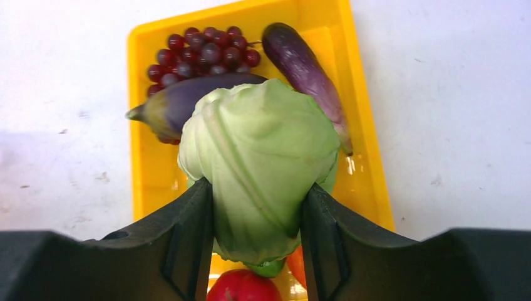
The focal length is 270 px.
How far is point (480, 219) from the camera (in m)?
0.274
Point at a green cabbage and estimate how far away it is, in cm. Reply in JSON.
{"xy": [260, 142], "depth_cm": 11.9}
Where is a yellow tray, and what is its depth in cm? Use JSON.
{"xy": [319, 18], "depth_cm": 31.7}
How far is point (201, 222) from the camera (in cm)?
10.6
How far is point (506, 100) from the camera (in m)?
0.286
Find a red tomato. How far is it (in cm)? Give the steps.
Location: (240, 285)
Endpoints: (213, 285), (274, 285)
Apparent size = 274 − 213 = 61 px
True size ≈ 5.8 cm
Distance from the camera = focal length × true size / apparent size = 270 × 5.8 / 61 = 25.7 cm
